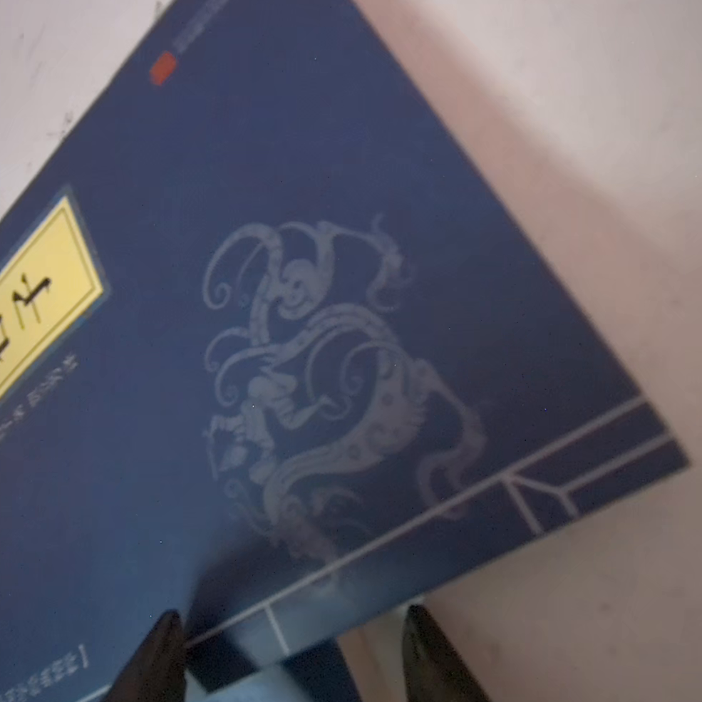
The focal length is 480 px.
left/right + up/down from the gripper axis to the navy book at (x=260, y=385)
9 millimeters left, then 38 millimeters up
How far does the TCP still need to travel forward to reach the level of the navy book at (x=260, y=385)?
26 millimeters
